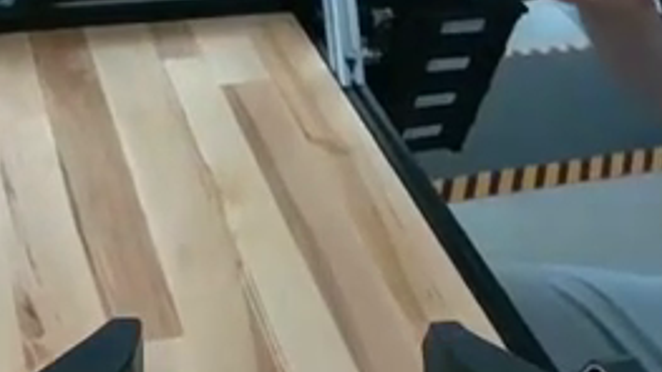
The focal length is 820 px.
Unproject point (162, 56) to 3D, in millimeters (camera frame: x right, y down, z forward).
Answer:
(-137, -104, 649)

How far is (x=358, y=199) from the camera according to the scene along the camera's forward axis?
57.5 centimetres

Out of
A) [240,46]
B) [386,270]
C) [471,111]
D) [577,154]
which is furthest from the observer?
[577,154]

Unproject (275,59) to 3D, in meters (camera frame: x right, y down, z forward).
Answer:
(-0.048, -0.104, 0.679)

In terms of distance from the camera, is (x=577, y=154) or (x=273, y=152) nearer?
(x=273, y=152)

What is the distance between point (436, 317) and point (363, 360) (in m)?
0.061

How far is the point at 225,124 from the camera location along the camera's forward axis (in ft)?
1.976

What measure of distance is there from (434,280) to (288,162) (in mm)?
135

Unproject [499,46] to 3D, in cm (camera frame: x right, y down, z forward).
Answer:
(16.6, -14.0, 85.9)

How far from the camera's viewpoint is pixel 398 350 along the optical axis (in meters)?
0.485

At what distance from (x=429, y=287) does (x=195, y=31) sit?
0.305m

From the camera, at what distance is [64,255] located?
0.480m

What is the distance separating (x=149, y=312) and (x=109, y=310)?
23 mm

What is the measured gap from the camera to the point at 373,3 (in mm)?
767

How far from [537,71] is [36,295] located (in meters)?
2.066

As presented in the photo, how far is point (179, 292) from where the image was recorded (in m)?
0.479

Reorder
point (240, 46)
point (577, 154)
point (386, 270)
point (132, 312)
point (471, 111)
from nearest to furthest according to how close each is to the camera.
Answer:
1. point (132, 312)
2. point (386, 270)
3. point (240, 46)
4. point (471, 111)
5. point (577, 154)

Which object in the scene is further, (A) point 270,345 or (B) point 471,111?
(B) point 471,111

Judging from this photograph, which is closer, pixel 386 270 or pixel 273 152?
pixel 386 270

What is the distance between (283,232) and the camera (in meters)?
0.535

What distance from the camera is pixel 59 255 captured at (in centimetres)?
47.9

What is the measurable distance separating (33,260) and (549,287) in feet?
1.078

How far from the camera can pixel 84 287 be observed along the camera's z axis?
466 mm
